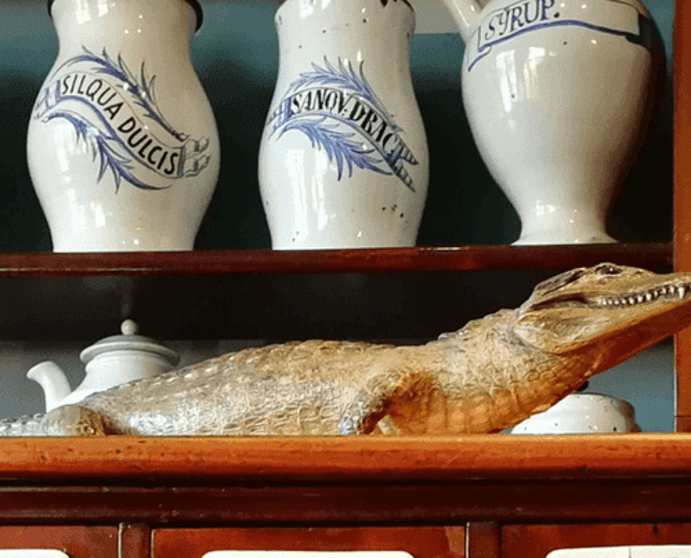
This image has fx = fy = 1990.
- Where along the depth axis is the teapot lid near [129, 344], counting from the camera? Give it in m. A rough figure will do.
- 2.16 meters
